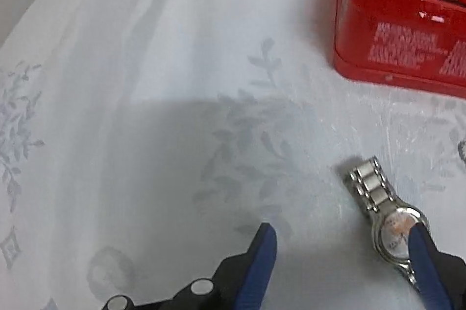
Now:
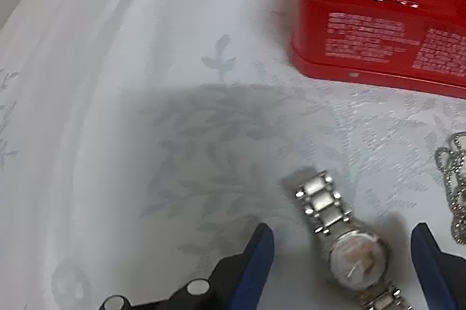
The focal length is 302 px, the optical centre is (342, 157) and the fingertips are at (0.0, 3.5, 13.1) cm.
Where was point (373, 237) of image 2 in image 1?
[416, 213]
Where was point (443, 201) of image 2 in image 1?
out of view
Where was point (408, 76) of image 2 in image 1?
[434, 80]
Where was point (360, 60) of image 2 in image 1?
[396, 65]
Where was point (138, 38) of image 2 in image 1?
[179, 35]
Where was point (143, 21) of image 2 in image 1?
[183, 20]
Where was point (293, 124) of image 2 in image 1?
[339, 119]
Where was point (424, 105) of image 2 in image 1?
[446, 105]
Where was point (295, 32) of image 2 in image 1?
[339, 38]
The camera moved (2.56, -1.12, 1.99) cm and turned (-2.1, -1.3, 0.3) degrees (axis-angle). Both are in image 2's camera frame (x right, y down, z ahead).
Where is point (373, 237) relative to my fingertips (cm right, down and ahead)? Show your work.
Same point in image 1: (416, 213)
Lens distortion: small
Without the rotation = (416, 213) rotated by (2.1, 1.3, -0.3) degrees = (423, 202)
Shift in x = 423 - 373 = 50 px
Pixels from centre = 423 - 342 = 81 px
Depth = (focal length × move right - pixels from centre × move ahead) / shift = (302 × 2.56 - 81 × 1.99) / 50 = (773.12 - 161.19) / 50 = 611.93 / 50 = 12.2 cm
Right of the camera = (x - centre x) × depth / focal length = (373 - 342) × 12.2 / 302 = 1.3 cm
Down from the camera = (y - centre y) × depth / focal length = (237 - 157) × 12.2 / 302 = 3.2 cm
Offset = (right, down, depth) - fingertips = (1.3, 3.2, 12.2) - (0.0, 3.5, 13.1) = (1.3, -0.3, -0.9) cm
Would the fingertips close on that exact spot? yes
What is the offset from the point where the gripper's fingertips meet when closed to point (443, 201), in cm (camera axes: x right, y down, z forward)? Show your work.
Same point in image 1: out of view, so can't triangulate
Depth by eye ≈ 14.0 cm
Right of the camera ≈ 4.9 cm
Down from the camera ≈ 2.1 cm
Offset = (right, down, depth) - fingertips = (4.9, 2.1, 14.0) - (0.0, 3.5, 13.1) = (4.9, -1.4, 0.9) cm
Would the fingertips close on that exact spot? maybe
